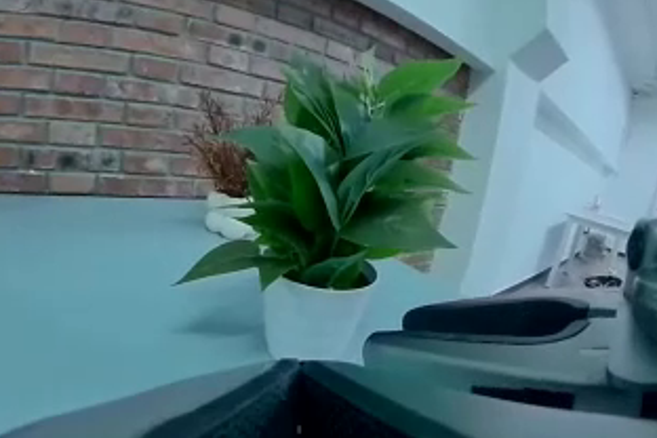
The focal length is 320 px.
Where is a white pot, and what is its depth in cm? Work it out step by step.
Pixel: (310, 325)
Edge pixels: (265, 318), (358, 320)
Size in pixels = sqrt((358 - 265)^2 + (320 - 318)^2) = 93 px
Real size: about 7.9 cm
Depth = focal length * real size / size in pixels = 320 * 7.9 / 93 = 27.2 cm
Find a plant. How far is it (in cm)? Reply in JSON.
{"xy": [220, 156], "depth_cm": 53.0}
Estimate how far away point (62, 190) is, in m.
0.640
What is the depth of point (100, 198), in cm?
65.7
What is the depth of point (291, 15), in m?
0.797
